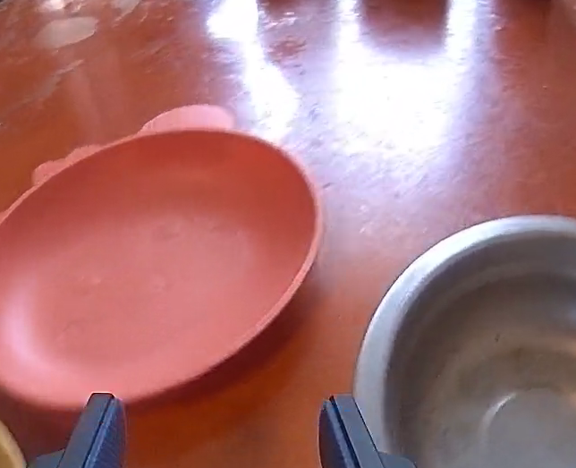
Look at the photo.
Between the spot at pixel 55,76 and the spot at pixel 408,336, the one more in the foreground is the spot at pixel 408,336.
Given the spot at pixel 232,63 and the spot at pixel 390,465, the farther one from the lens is the spot at pixel 232,63.
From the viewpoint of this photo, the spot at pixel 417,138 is 0.30 m away.
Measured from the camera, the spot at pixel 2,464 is 0.15 m away.
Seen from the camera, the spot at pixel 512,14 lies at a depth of 0.40 m.
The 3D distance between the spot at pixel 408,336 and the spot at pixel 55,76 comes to 0.33 m.
